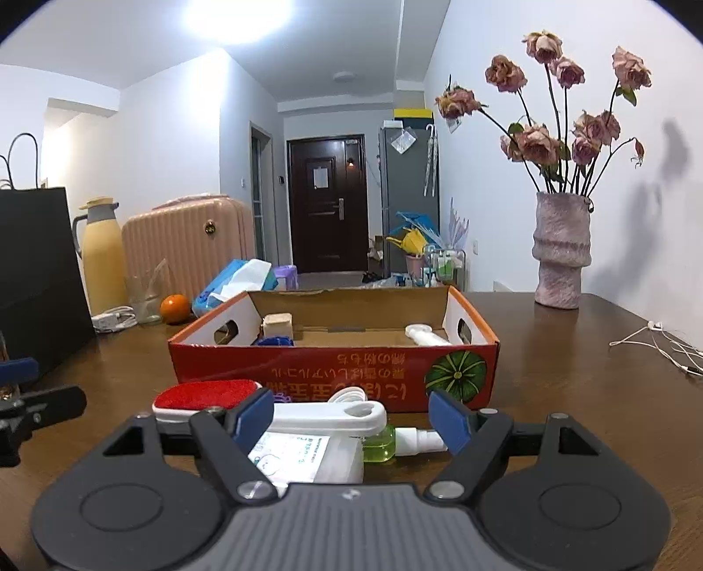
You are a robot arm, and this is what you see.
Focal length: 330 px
Prompt: Find the distance between the point at (264,65) and the camera.
Response: That's 2.70 m.

Prompt: I'd like the distance from the camera to the box seen at (334,374).
Response: Estimated at 0.29 m.

Prompt: Is the white spray bottle seen at (417,441) at a shallower depth than the beige cube seen at (278,326)?
Response: yes

Prompt: distance camera the white tube seen at (424,335)
Response: Its depth is about 0.42 m.

Prompt: Report the depth value at the point at (353,221).
Response: That's 4.72 m.

Prompt: Which one is deeper in the image, the point at (336,59) or the brush seen at (207,398)?
Response: That would be the point at (336,59).

Prompt: Taking 1.8 m as the threshold, is the point at (230,70) beyond it from the camera?
Response: yes

Prompt: From this vantage point, how far off is the point at (129,88)?
Response: Somewhere near 2.22 m.

